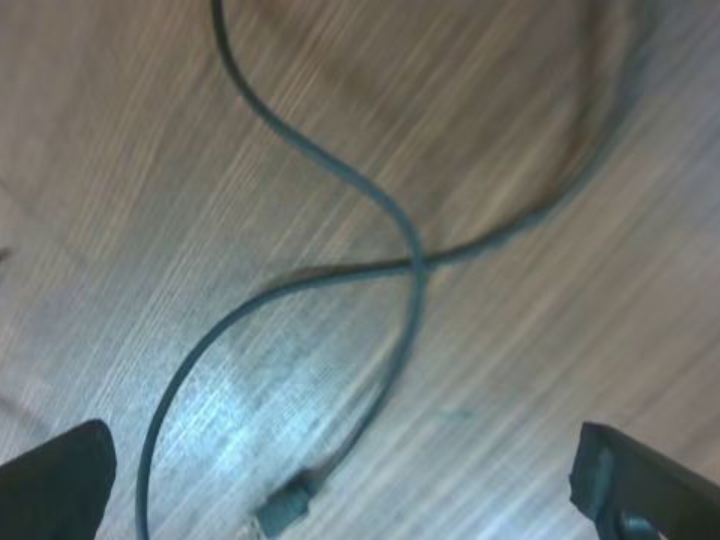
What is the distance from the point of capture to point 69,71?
0.203m

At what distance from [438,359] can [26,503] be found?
137 millimetres

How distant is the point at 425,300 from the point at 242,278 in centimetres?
7.5

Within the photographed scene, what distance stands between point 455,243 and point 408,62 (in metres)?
0.064

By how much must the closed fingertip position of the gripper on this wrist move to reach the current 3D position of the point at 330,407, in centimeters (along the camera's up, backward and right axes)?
(-2.1, -10.3, -1.0)

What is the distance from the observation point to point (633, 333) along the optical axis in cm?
16.2

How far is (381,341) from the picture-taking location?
0.186 metres

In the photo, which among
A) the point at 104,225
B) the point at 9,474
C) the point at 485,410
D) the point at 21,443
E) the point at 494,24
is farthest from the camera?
the point at 21,443

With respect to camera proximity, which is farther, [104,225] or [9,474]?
[104,225]

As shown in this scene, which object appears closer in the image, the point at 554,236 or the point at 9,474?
the point at 9,474

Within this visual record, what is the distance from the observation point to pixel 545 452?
0.580 ft

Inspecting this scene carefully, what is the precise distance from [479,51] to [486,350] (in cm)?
10.2

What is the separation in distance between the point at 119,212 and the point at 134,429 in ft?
0.340

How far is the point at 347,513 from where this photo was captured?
0.673 feet

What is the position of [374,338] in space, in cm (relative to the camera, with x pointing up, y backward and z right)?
(-2.6, -18.7, 0.5)

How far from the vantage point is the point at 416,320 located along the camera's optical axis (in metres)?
0.181

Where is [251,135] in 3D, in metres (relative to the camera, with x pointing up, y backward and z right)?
(0.052, -0.186, -0.042)

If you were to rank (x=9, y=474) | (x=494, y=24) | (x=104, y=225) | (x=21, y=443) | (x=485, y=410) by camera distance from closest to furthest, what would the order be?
1. (x=9, y=474)
2. (x=494, y=24)
3. (x=485, y=410)
4. (x=104, y=225)
5. (x=21, y=443)

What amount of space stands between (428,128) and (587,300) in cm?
7.9

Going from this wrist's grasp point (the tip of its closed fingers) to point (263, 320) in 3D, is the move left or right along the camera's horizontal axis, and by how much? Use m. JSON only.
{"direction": "left", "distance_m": 0.038}

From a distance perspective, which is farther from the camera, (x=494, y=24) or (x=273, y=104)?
(x=273, y=104)

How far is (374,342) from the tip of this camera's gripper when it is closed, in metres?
0.093

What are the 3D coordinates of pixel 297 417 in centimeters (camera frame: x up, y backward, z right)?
(-6.2, -20.3, -2.6)

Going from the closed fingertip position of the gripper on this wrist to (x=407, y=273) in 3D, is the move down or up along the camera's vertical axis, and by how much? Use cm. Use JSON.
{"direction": "up", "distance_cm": 3.3}

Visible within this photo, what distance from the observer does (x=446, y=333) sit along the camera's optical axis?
179 millimetres

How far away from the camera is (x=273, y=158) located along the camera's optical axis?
0.185 m

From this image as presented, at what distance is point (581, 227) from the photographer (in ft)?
0.525
